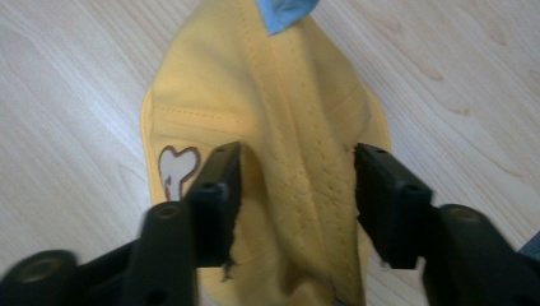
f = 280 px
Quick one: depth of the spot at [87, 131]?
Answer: Approximately 19.6 centimeters.
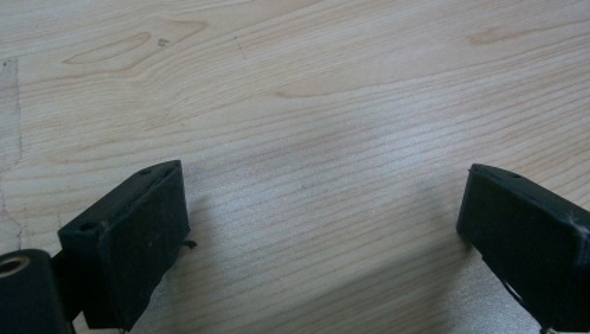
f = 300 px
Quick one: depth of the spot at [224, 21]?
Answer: Approximately 14.6 centimeters.
